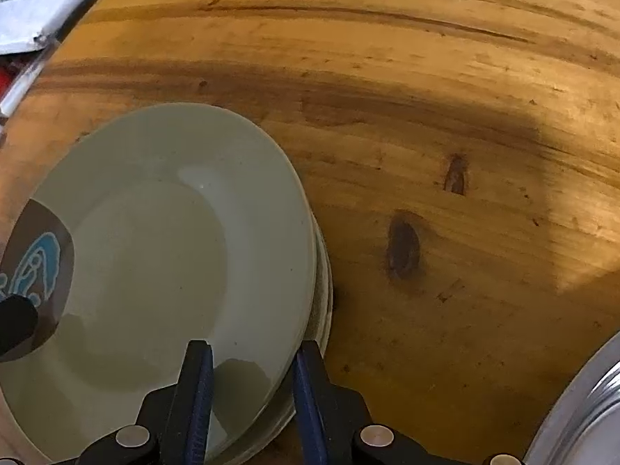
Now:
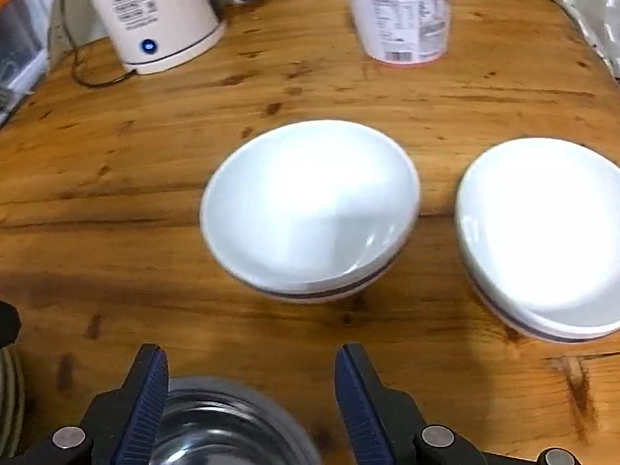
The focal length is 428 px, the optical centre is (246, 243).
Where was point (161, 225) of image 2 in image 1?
[529, 48]
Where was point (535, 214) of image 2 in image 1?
out of view
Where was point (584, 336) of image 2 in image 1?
out of view
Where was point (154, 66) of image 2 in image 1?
out of view
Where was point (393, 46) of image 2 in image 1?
out of view
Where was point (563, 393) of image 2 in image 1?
out of view
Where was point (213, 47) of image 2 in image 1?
out of view
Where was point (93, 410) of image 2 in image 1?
on the gripper
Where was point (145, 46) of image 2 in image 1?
out of view
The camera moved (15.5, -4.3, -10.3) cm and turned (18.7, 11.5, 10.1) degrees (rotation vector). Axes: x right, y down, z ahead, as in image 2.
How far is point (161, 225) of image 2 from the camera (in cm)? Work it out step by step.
In image 1: (529, 48)
Lens distortion: too large to triangulate
Depth by eye ~ 31.8 cm
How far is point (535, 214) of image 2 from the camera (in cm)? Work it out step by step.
In image 1: out of view, so can't triangulate
Depth by eye ~ 19.1 cm
